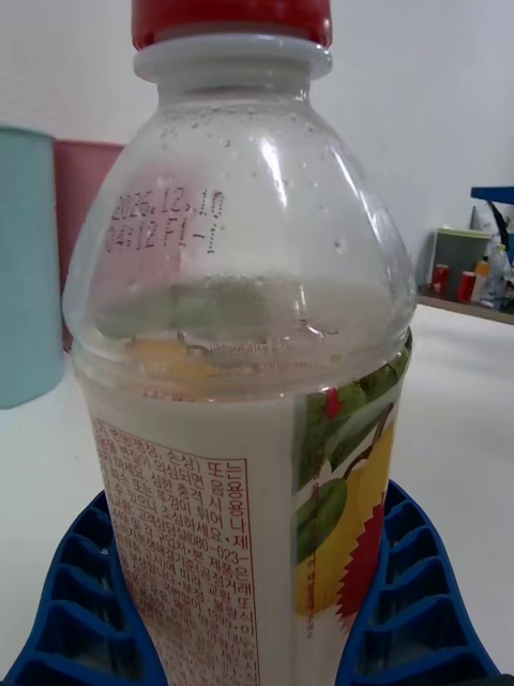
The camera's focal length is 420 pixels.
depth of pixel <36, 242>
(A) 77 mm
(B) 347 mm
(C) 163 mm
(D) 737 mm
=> B
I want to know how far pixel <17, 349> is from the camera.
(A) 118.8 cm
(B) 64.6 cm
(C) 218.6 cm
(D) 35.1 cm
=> D
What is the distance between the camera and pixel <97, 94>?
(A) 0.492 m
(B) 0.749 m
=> A
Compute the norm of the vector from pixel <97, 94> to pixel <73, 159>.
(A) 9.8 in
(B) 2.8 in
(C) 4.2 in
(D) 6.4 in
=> D
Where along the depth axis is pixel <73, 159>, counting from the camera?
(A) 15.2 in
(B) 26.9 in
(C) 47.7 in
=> A
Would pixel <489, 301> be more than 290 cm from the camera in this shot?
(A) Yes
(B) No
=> B
